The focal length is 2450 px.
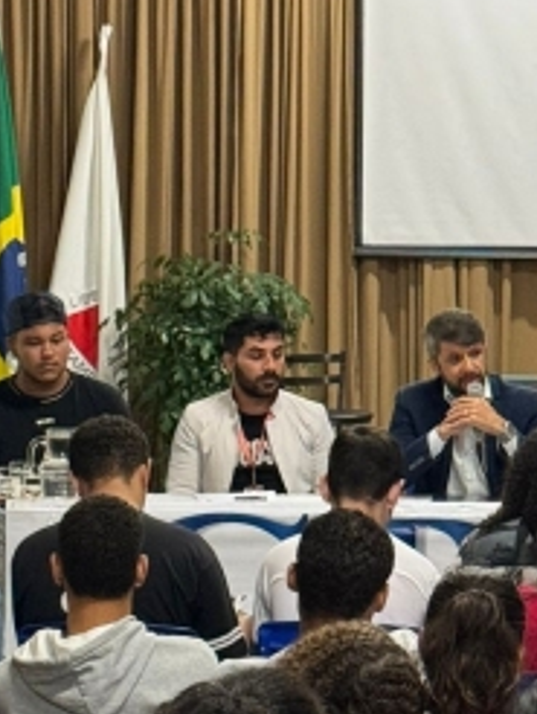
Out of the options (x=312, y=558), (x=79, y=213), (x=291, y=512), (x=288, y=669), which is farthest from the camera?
(x=79, y=213)

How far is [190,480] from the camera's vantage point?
771 centimetres

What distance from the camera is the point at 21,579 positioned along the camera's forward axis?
5.71 meters

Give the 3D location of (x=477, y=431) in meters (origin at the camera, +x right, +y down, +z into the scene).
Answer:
(0.64, 0.23, 7.52)

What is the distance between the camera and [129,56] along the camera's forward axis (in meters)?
12.1

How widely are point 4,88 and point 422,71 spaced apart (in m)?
1.98

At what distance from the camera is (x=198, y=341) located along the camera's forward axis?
11.1 meters

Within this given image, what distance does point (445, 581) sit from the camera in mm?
4167

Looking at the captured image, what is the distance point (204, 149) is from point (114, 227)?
677mm

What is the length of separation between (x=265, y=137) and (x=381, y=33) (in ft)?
2.56

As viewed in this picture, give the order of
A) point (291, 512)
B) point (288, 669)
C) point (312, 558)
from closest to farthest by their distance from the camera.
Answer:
1. point (288, 669)
2. point (312, 558)
3. point (291, 512)

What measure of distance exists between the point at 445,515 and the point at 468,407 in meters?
0.56

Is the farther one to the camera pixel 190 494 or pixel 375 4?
pixel 375 4

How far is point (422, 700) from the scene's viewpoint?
3.66 m

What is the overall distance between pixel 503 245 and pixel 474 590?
7.95m

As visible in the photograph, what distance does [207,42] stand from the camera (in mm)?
11998

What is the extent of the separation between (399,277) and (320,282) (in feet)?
1.27

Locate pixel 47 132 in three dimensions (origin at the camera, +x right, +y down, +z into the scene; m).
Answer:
(-1.08, -1.10, 12.12)

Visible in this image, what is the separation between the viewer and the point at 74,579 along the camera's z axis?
14.8 ft

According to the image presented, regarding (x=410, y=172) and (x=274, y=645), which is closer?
(x=274, y=645)

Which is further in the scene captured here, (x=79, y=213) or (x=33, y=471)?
(x=79, y=213)

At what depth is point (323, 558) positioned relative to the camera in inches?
177

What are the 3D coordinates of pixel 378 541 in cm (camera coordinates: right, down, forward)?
(20, 34, 451)
